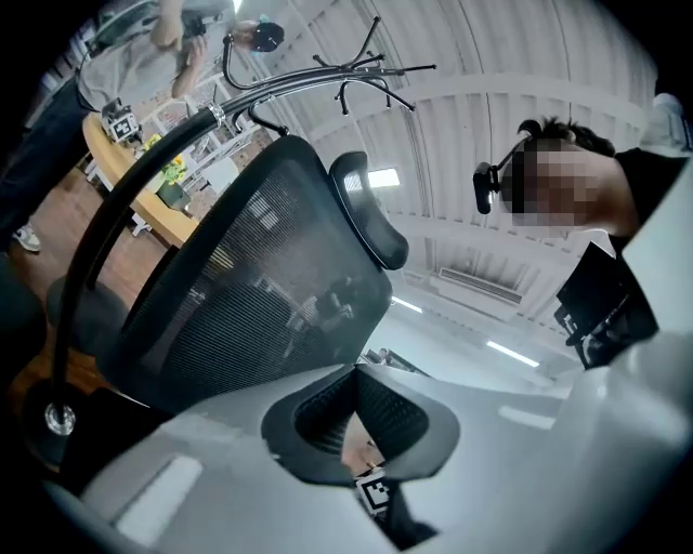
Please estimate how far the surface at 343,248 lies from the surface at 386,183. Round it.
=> 146 centimetres
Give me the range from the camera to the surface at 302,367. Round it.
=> 29 centimetres
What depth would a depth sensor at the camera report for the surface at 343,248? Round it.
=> 35 centimetres
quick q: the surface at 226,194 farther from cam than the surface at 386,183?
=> no
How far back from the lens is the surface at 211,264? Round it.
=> 17 centimetres
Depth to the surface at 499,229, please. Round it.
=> 139 centimetres
